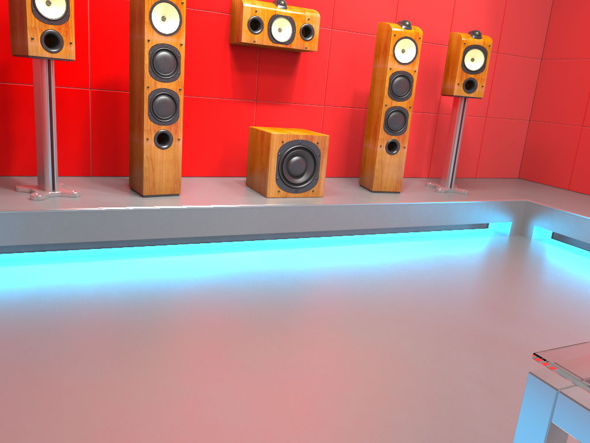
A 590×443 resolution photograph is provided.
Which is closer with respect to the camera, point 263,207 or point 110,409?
point 110,409

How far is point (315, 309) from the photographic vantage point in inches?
81.5

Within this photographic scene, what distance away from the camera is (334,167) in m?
3.69

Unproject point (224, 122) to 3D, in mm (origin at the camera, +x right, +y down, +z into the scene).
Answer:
(-452, -632, 3259)

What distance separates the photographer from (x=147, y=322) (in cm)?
184

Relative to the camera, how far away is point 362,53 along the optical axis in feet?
11.6

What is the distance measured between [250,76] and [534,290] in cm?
206

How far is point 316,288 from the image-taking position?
2286 mm

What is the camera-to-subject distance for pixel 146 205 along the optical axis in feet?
8.08

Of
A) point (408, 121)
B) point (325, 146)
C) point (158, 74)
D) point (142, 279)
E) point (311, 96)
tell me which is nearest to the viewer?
point (142, 279)

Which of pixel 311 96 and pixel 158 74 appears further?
pixel 311 96

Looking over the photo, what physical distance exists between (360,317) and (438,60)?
8.29 feet

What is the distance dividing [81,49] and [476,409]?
2624 mm

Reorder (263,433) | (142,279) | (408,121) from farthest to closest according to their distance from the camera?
(408,121), (142,279), (263,433)

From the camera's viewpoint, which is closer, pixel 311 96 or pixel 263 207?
pixel 263 207

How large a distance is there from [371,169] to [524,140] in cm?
191

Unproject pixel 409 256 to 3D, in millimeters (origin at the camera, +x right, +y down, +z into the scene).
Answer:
(643, 194, 2867)

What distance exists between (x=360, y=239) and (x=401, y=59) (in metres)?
1.11

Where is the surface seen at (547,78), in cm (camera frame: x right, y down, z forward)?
(207, -118, 421)

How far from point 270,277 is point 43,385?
1130mm

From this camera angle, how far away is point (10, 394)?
1.37 meters

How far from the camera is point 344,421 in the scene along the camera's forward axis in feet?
4.53

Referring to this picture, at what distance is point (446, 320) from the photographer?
81.4 inches
